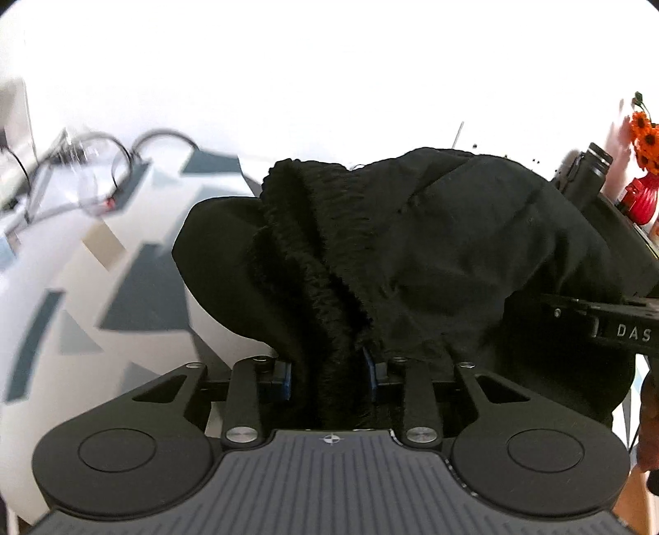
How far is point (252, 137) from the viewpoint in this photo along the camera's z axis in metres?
0.515

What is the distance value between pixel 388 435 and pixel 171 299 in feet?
0.983

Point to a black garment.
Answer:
(453,255)

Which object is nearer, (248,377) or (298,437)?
(298,437)

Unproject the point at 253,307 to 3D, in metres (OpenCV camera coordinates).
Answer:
(-0.035, 0.014, 0.134)

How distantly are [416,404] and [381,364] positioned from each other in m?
0.033

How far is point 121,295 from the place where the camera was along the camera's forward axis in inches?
11.20

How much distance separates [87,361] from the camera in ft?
0.735

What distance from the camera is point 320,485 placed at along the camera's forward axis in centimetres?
4.6

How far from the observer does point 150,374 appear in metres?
0.238

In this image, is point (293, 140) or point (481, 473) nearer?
point (481, 473)

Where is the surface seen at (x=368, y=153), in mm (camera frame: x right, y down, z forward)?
(66, -232, 549)

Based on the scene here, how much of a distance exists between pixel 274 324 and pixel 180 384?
0.054 metres

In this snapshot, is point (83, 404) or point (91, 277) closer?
point (83, 404)

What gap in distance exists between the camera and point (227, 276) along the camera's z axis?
0.138 m

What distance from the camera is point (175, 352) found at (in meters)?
0.259

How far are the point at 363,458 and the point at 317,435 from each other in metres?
0.013

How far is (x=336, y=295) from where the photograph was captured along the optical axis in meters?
0.131
